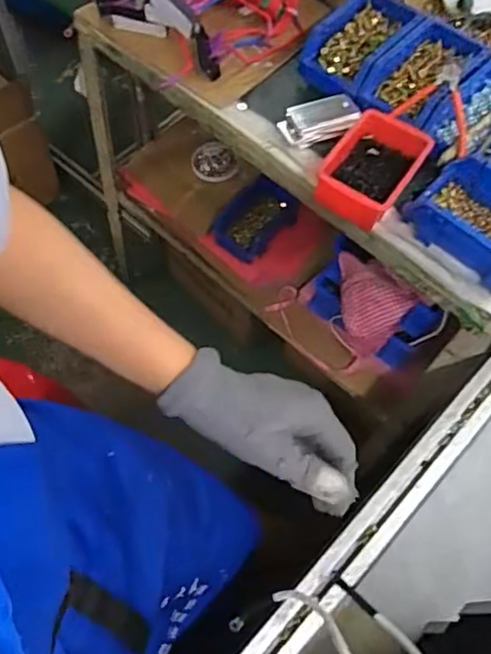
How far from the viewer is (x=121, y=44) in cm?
89.3

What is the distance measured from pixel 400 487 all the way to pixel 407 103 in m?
0.484

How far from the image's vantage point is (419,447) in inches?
25.85

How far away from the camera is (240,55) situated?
851 millimetres

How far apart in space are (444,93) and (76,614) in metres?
0.715

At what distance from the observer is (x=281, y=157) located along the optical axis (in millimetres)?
789

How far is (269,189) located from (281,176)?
37.1cm

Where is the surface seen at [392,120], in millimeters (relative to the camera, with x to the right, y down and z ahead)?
(190, -268, 775)

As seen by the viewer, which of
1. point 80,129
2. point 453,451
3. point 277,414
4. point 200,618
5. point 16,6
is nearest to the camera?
point 277,414

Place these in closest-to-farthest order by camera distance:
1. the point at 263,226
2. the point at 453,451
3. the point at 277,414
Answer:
1. the point at 277,414
2. the point at 453,451
3. the point at 263,226

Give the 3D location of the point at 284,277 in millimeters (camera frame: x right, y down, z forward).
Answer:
(73, -95, 1135)

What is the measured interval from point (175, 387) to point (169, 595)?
36.0 centimetres

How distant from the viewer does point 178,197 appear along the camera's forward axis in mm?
1205

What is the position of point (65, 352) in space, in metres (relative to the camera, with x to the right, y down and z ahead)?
(-0.441, 0.063, 1.417)

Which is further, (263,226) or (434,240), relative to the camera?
(263,226)

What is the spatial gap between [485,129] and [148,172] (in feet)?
2.245

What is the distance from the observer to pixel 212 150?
47.67 inches

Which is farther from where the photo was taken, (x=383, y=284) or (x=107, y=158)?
(x=107, y=158)

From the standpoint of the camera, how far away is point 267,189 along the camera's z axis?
1.160 m

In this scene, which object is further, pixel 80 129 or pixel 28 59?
pixel 28 59

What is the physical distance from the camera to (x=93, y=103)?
104.9 cm

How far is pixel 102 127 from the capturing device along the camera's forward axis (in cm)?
110.9

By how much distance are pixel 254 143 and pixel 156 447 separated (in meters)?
0.424
